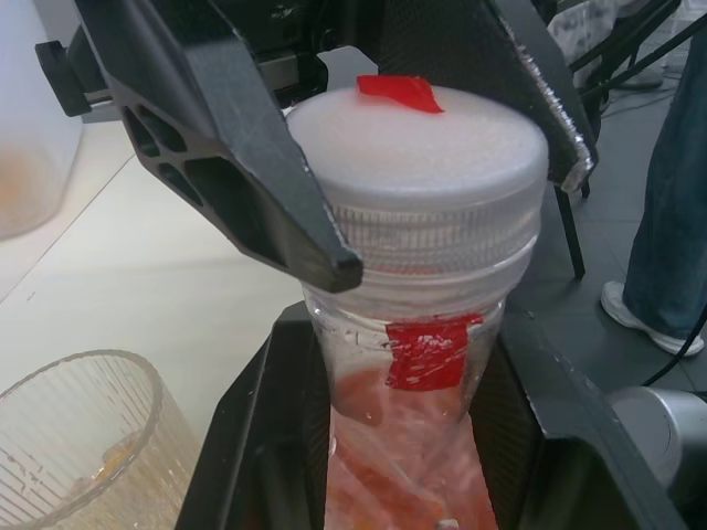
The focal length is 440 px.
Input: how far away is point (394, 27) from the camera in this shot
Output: Around 86 mm.
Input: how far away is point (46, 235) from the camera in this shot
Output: Around 416 mm.
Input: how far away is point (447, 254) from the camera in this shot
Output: Around 52 mm.
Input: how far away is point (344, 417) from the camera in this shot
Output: Around 71 mm.
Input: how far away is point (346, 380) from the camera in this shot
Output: Around 64 mm.
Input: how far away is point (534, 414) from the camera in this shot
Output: Around 55 mm.
